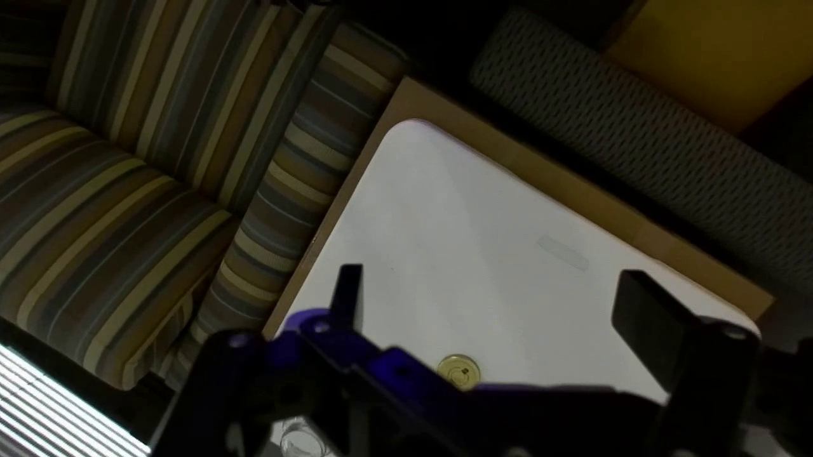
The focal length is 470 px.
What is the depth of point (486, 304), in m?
0.692
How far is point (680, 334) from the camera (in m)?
0.126
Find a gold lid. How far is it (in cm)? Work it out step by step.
Pixel: (458, 369)
Opposite edges: (444, 358), (477, 382)
Size in the image = √((477 − 444)² + (382 − 358)²) = 41 px
Real size ≈ 6.3 cm
Depth = focal length × real size ÷ size in the image = 470 × 6.3 ÷ 41 = 72.2 cm
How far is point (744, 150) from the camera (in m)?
0.660
